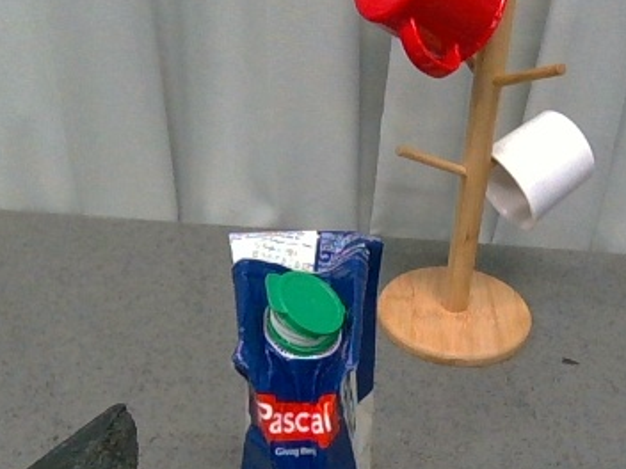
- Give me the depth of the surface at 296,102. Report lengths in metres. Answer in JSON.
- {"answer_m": 0.670}
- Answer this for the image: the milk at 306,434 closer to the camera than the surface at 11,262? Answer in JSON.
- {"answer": true}
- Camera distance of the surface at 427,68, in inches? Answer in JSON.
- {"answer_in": 17.1}
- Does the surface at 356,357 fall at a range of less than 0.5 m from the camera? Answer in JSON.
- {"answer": true}
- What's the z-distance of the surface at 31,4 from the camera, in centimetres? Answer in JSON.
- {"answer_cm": 65.9}
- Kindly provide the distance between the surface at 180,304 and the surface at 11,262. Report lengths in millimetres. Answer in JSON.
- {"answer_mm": 177}
